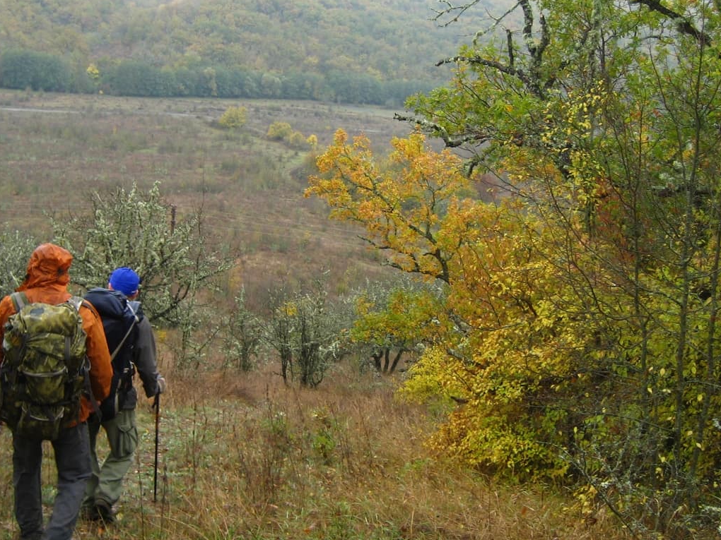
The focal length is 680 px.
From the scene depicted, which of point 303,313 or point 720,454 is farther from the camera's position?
point 303,313

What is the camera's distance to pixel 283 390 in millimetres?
12778

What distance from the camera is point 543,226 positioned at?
591 cm

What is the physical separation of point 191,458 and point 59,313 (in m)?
2.62

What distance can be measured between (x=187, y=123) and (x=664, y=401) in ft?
257

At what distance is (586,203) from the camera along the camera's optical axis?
4.94 m

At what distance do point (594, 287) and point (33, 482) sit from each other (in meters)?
3.77

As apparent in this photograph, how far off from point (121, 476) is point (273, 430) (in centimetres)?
217

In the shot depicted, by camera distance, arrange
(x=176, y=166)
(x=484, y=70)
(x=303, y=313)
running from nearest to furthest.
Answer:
(x=484, y=70) → (x=303, y=313) → (x=176, y=166)

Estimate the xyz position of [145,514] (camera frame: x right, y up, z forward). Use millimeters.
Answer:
(-1377, -1569, 4293)

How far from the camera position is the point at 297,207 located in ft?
186

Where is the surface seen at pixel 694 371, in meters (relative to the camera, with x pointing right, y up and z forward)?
(2.20, -0.67, 4.62)

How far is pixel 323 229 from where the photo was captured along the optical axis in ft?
175

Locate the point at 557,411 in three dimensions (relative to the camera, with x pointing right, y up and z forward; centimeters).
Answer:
(161, -116, 566)

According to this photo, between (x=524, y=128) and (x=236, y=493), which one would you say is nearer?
(x=236, y=493)

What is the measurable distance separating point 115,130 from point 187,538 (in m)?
72.9

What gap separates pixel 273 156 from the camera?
68.6 m

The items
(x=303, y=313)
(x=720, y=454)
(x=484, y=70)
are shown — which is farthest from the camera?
(x=303, y=313)

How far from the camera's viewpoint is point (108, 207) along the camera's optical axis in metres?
11.6

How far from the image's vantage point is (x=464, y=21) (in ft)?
258

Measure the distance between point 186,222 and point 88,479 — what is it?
8.41 metres

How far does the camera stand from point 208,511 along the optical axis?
13.3ft
